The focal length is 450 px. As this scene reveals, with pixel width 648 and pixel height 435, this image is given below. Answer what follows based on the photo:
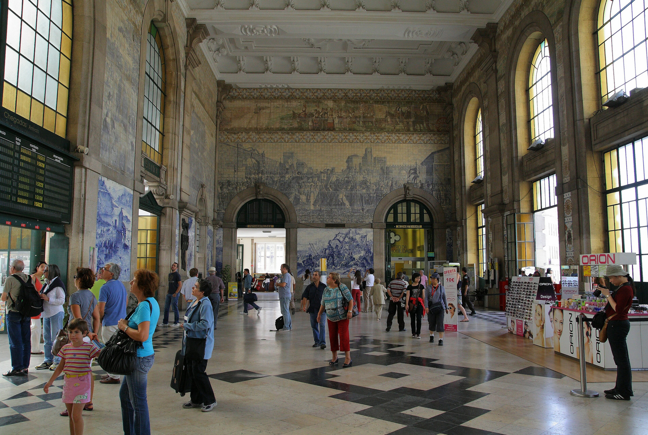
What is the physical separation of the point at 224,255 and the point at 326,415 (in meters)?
18.8

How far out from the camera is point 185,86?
17109 mm

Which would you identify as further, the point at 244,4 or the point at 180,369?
the point at 244,4

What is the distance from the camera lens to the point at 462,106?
22172mm

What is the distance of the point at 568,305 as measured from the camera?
814cm

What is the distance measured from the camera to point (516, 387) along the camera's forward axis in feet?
18.6

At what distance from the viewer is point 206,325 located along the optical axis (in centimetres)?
466

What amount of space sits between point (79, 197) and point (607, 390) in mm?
9613

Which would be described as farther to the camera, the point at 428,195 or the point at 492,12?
the point at 428,195

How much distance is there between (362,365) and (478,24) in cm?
1622

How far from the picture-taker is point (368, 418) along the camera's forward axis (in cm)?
447

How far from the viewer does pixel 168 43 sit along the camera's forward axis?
51.2 feet

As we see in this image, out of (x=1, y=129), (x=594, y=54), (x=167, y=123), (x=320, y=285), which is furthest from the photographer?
(x=167, y=123)

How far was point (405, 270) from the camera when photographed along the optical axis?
25016 millimetres

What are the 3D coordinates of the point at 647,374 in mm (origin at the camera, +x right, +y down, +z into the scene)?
(4698, 2283, 6461)

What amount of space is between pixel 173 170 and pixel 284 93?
10.0m

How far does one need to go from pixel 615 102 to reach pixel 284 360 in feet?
34.4

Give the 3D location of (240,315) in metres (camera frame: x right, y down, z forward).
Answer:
(-2.78, 3.26, 14.88)

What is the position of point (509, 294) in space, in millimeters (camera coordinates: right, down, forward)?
(4561, 1883, 10922)

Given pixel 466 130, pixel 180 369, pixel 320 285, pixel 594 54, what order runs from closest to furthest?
pixel 180 369
pixel 320 285
pixel 594 54
pixel 466 130

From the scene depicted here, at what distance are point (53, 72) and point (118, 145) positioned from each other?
2.38 metres

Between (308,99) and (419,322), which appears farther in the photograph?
(308,99)

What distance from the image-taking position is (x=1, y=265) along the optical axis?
34.9ft
